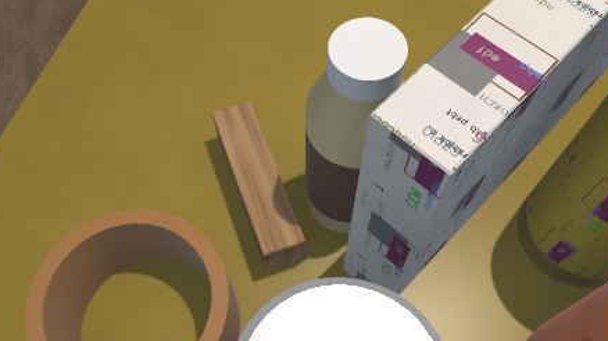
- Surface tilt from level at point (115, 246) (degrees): 90 deg
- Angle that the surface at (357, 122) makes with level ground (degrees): 67 deg
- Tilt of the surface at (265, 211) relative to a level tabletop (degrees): 0 deg
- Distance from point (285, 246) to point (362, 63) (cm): 10.8 centimetres
